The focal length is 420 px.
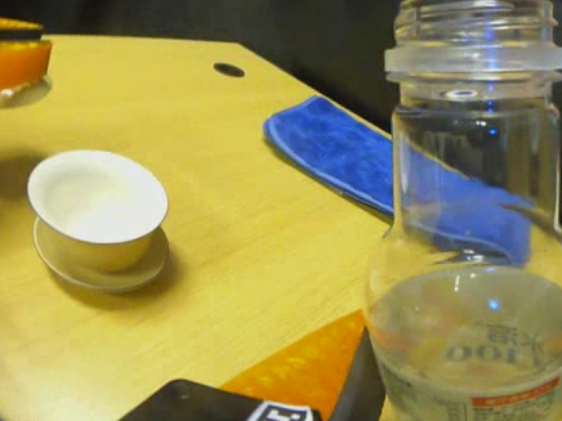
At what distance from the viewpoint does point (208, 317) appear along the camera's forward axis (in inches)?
10.50

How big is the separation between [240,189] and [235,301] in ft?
0.521

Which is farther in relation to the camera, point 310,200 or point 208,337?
point 310,200

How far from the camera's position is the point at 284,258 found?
34.1 centimetres

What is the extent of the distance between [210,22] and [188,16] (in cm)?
10.0

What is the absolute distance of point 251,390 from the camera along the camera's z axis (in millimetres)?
102

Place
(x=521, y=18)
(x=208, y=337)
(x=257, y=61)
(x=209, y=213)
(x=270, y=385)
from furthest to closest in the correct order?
1. (x=257, y=61)
2. (x=209, y=213)
3. (x=208, y=337)
4. (x=270, y=385)
5. (x=521, y=18)

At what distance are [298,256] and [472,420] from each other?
266 millimetres

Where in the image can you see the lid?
(13, 95)

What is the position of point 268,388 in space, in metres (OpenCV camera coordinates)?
(-0.009, 0.053, 0.103)

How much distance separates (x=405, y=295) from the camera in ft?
0.297

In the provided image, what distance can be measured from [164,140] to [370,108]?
366mm

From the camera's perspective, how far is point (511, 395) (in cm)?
7.7

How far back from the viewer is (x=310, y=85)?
2.386 feet

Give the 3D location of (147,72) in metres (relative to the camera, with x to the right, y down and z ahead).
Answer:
(-0.223, -0.210, 0.583)

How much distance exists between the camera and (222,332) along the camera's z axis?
259 mm

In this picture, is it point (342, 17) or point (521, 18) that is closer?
point (521, 18)

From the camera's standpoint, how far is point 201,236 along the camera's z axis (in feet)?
1.108
